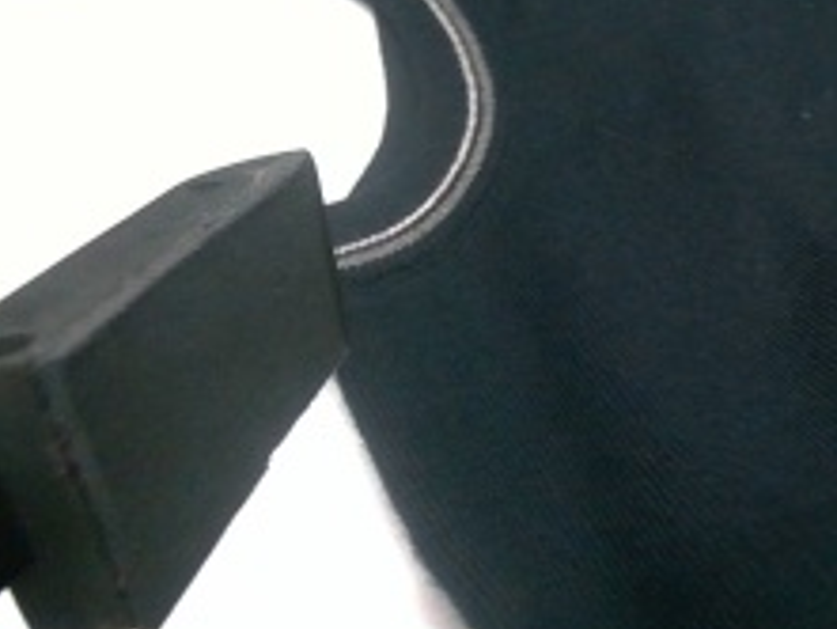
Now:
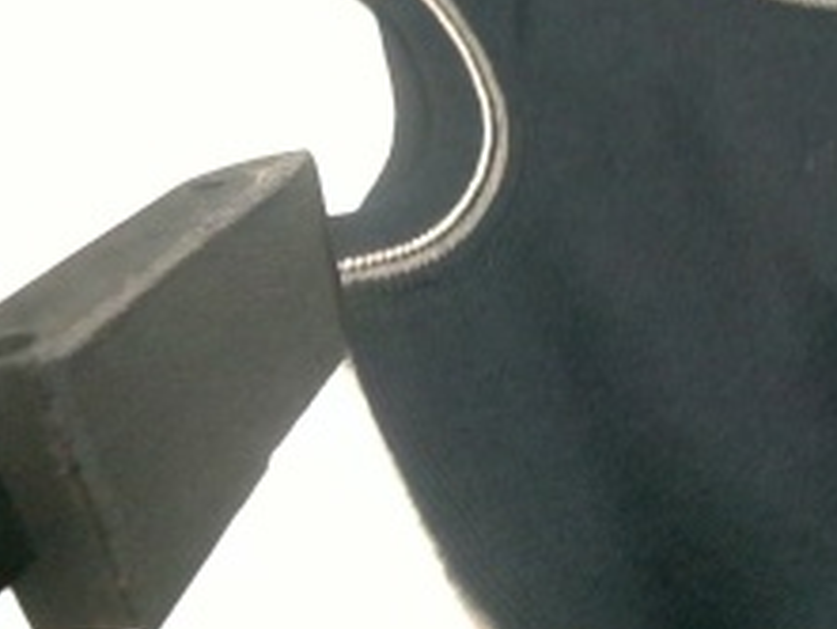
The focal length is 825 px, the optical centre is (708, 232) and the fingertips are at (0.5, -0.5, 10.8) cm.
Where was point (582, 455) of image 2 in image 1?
[546, 427]
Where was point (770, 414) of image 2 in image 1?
[747, 374]
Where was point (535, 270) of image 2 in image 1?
[512, 246]
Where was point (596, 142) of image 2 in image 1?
[583, 113]
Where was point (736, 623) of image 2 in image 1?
[693, 591]
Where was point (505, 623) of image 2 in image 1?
[457, 599]
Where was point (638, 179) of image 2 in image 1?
[623, 146]
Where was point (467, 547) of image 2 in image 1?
[426, 526]
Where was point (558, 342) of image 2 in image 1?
[530, 316]
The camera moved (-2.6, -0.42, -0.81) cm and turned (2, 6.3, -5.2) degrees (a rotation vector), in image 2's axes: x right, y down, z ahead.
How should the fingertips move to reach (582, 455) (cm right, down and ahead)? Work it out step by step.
Match in image 1: (546, 427)
Lens distortion: small
With the camera's turn undone = (546, 427) rotated by (-2, -6.3, 5.2) degrees = (428, 444)
Disparity in x = 428 - 582 = -154 px
Pixels from centre = 428 - 708 = -280 px
Depth = (focal length × move right - pixels from centre × move ahead) / disparity = (825 × (-2.6) - (-280) × (-0.81)) / (-154) = (-2145 - 226.8) / (-154) = -2371.8 / (-154) = 15.4 cm
Right of the camera = (x - centre x) × depth / focal length = (582 - 708) × 15.4 / 825 = -2.4 cm
Down from the camera = (y - centre y) × depth / focal length = (455 - 232) × 15.4 / 825 = 4.2 cm
Offset = (right, down, depth) - fingertips = (-2.4, 4.2, 15.4) - (0.5, -0.5, 10.8) = (-2.9, 4.7, 4.6) cm
Between the fingers? no
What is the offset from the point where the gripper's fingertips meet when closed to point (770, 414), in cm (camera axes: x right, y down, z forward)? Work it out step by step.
Match in image 1: (747, 374)
Lens distortion: small
With the camera's turn undone = (747, 374) rotated by (-2, -6.3, 5.2) degrees = (642, 403)
Disparity in x = 642 - 770 = -128 px
Pixels from centre = 642 - 708 = -66 px
Depth = (focal length × move right - pixels from centre × move ahead) / disparity = (825 × (-2.6) - (-66) × (-0.81)) / (-128) = (-2145 - 53.46) / (-128) = -2198.46 / (-128) = 17.2 cm
Right of the camera = (x - centre x) × depth / focal length = (770 - 708) × 17.2 / 825 = 1.3 cm
Down from the camera = (y - centre y) × depth / focal length = (414 - 232) × 17.2 / 825 = 3.8 cm
Offset = (right, down, depth) - fingertips = (1.3, 3.8, 17.2) - (0.5, -0.5, 10.8) = (0.8, 4.3, 6.4) cm
Between the fingers? no
